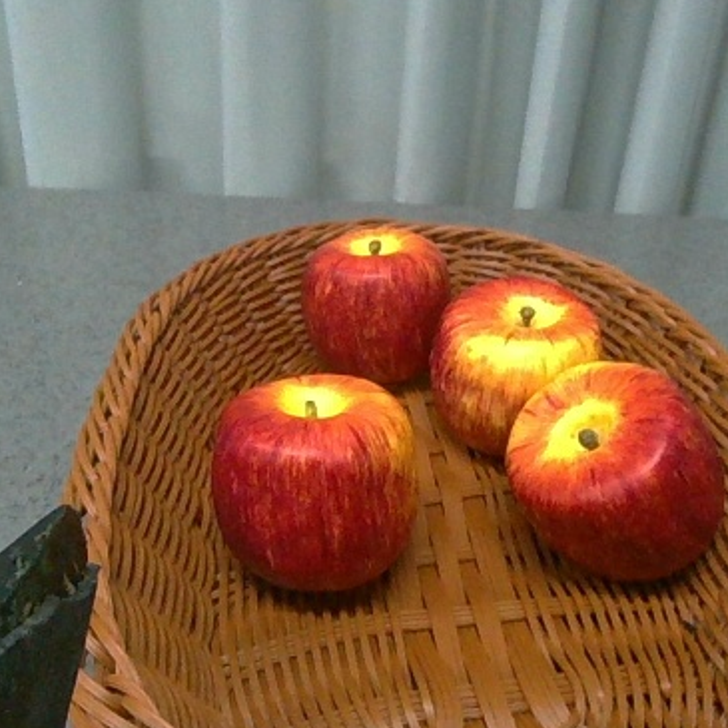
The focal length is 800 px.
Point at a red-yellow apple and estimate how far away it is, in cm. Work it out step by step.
Pixel: (517, 330)
Edge pixels: (440, 415), (566, 287)
Size in the image = sqrt((566 - 440)^2 + (415 - 287)^2) = 180 px
Actual size: about 7.5 cm
Distance = focal length * actual size / size in the image = 800 * 7.5 / 180 = 33.3 cm
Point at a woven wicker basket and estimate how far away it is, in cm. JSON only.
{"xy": [489, 679], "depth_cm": 24.5}
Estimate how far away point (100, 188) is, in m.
0.667
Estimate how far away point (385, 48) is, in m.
0.622
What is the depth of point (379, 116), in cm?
65.3
